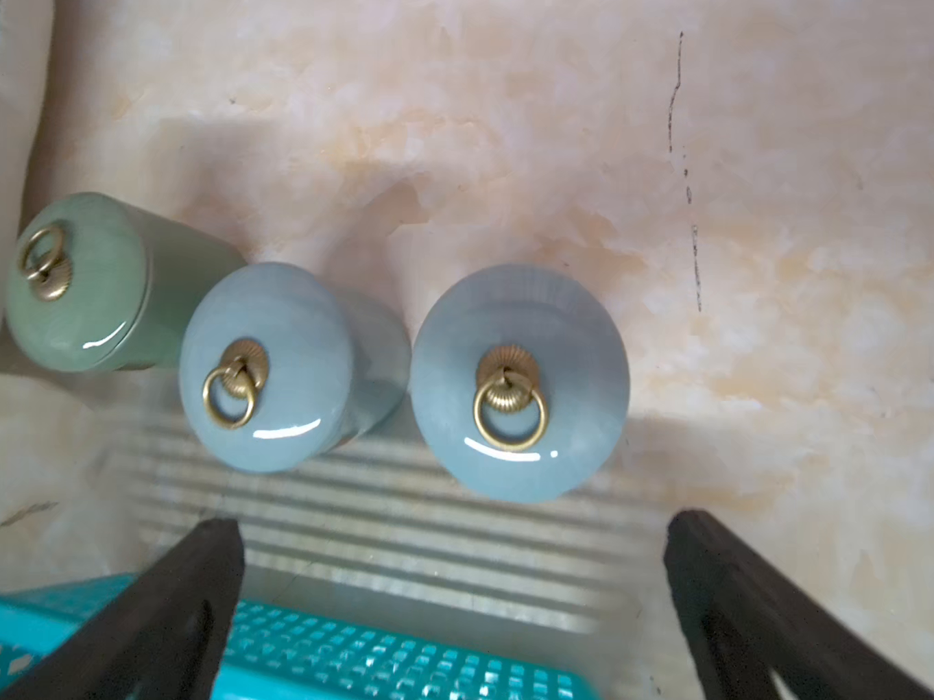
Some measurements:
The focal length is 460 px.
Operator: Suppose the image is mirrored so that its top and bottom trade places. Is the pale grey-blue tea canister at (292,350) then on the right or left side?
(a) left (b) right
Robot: a
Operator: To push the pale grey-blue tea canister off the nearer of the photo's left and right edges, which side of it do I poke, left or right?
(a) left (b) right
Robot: b
